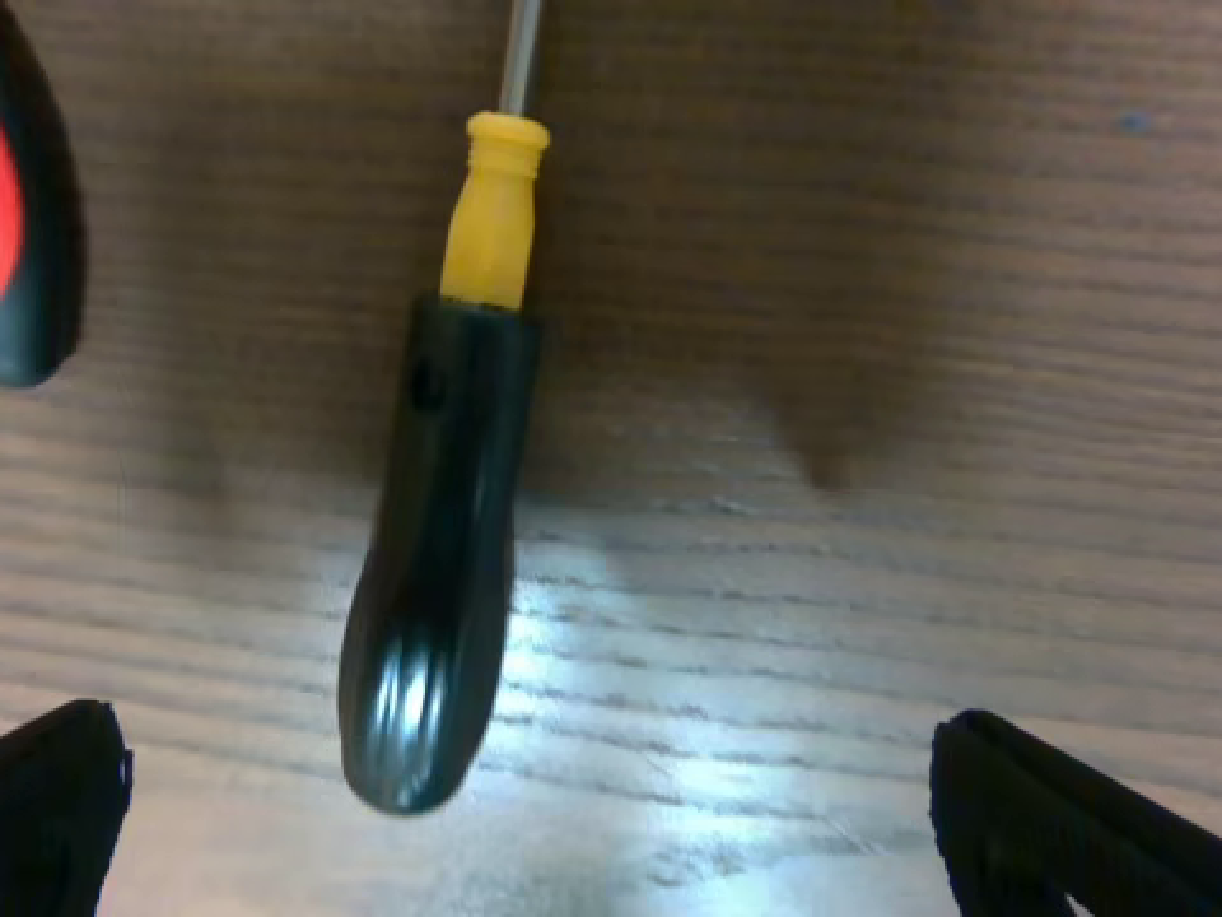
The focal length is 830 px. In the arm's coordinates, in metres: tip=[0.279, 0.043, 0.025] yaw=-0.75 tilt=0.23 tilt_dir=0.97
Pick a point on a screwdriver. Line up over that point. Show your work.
Screwdriver: pixel (418, 666)
Going straight down, the gripper lands at: (534, 617)
Error right in the image ≈ -0.015 m
Error up in the image ≈ 0.001 m
Image right, in the arm's axes = (cos(yaw), sin(yaw)) = (cos(-0.75), sin(-0.75)) = (0.732, -0.682)
Image up, in the arm's axes = (-sin(yaw), cos(yaw)) = (0.682, 0.732)
Move = error right × image right + error up × image up = -0.015 × (0.732, -0.682) + 0.001 × (0.682, 0.732) = (-0.010, 0.011) m
Target = tip + move = (0.279, 0.043) + (-0.010, 0.011) = (0.269, 0.054) m
Length of the move = √((-0.010)² + 0.011²) = 0.015 m
Already lined up (within 0.02 m)? 0.015 < 0.02, so yes
